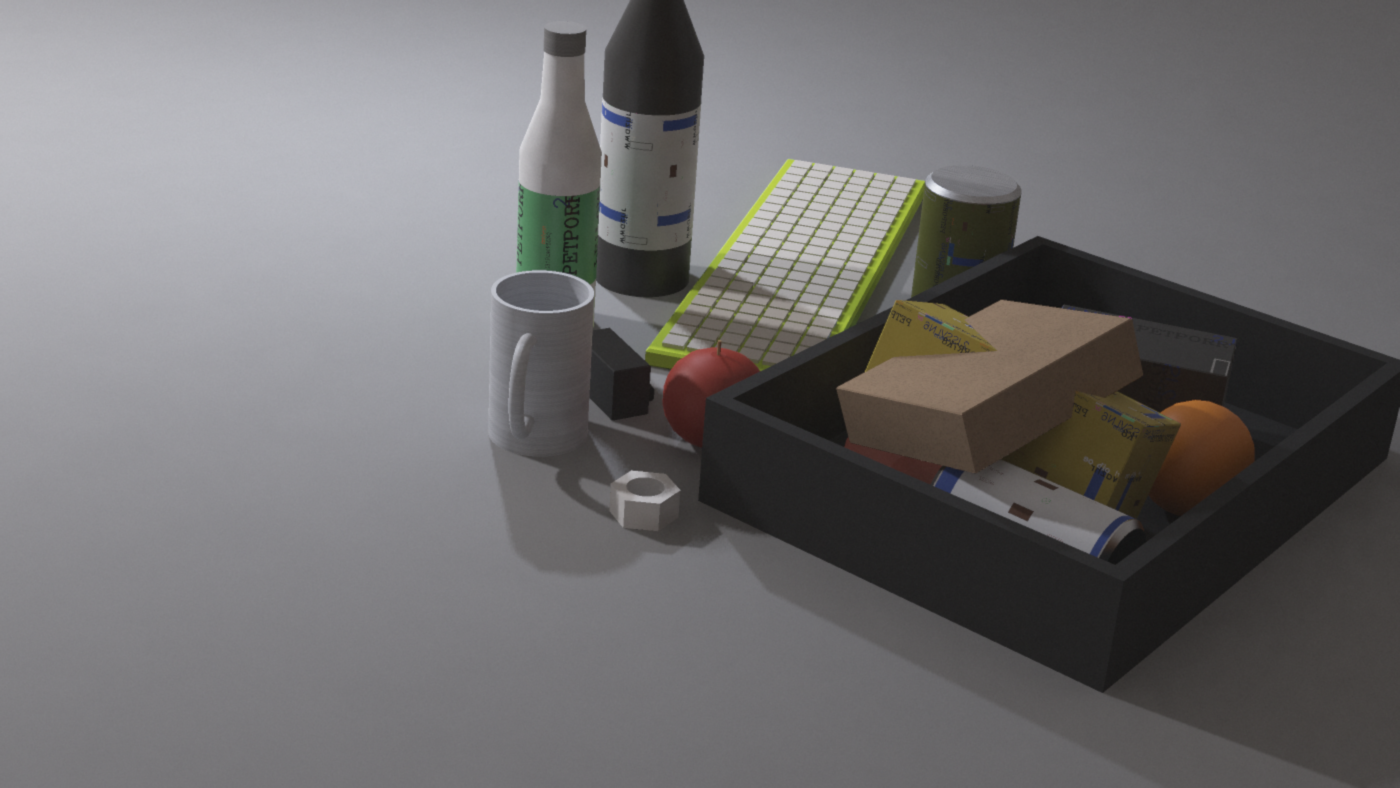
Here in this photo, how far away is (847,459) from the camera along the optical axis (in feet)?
4.042

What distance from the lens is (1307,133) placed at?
6.785 ft

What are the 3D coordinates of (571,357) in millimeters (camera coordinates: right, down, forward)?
(-84, -24, 1340)

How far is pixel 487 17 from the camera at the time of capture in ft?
7.341

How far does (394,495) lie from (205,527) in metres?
0.121

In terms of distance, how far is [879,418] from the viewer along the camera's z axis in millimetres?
1266

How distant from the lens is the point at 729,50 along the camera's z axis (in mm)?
2189

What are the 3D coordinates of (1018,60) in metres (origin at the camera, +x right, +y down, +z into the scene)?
(0.346, -0.363, 2.224)

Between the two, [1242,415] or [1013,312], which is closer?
[1013,312]

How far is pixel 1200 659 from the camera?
1.199m

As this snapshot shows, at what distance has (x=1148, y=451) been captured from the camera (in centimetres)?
125.7

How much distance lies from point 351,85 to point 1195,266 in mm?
832

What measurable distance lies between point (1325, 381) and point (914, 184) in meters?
0.492

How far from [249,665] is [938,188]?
67.7 cm

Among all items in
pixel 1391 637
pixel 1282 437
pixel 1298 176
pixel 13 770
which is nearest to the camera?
pixel 13 770

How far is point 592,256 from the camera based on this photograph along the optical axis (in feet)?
4.965

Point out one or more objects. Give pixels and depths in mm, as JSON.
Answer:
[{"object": "nut", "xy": [644, 500], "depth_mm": 1281}]

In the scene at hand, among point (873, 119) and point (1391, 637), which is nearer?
point (1391, 637)
